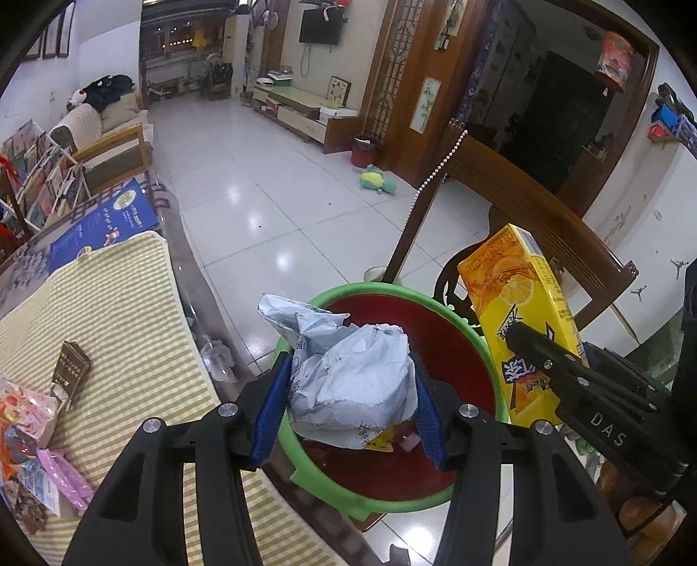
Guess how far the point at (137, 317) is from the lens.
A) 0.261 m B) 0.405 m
A
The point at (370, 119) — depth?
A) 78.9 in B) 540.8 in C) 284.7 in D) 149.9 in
A
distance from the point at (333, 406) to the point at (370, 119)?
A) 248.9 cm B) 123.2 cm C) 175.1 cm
A
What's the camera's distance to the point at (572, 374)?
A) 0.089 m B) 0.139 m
A
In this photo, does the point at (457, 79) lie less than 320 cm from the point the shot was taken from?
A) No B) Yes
B
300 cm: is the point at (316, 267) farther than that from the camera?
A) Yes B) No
B
